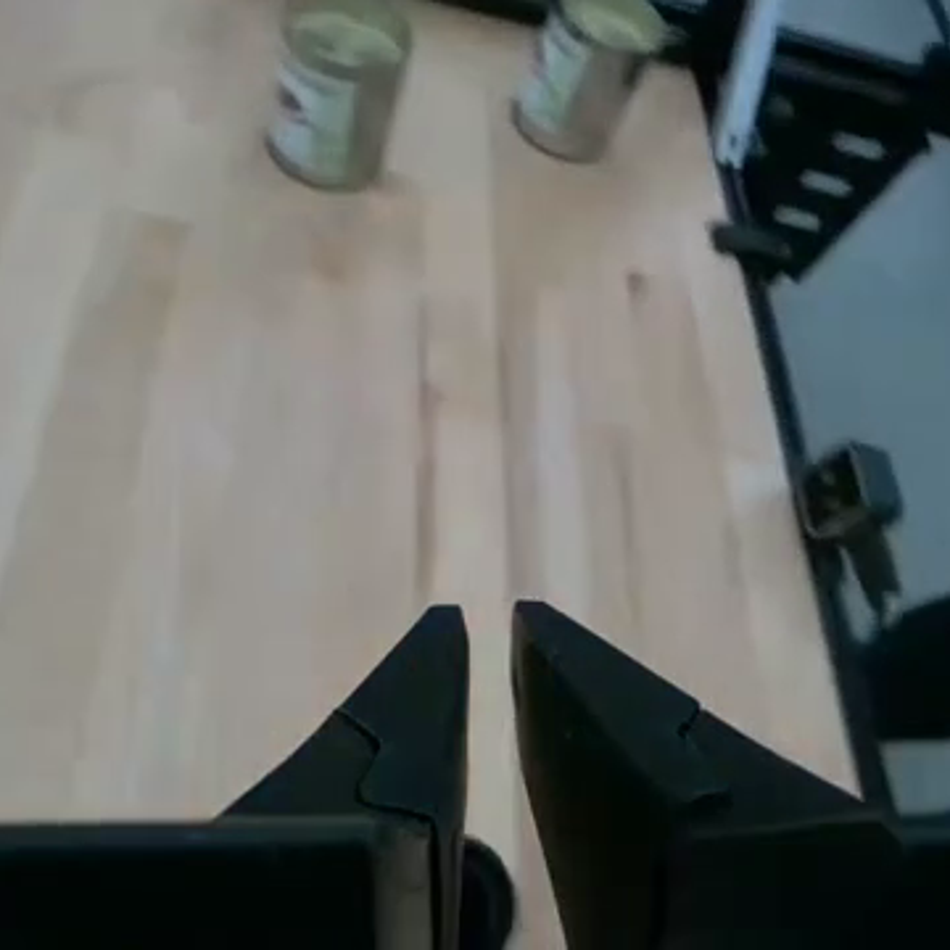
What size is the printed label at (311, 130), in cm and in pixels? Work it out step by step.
Physical size ≈ 6.1 cm
Edge pixels: (305, 172), (321, 73)
Apparent size = √((321 − 305)² + (172 − 73)²) = 100 px
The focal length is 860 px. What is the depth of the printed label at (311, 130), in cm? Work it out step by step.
Depth = focal length × physical size / apparent size = 860 × 6.1 / 100 = 52.5 cm
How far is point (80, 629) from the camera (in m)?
0.370
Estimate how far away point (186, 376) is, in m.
0.446
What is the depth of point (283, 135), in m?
0.518
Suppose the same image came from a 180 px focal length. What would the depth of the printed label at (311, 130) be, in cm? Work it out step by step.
Depth = focal length × physical size / apparent size = 180 × 6.1 / 100 = 11.0 cm
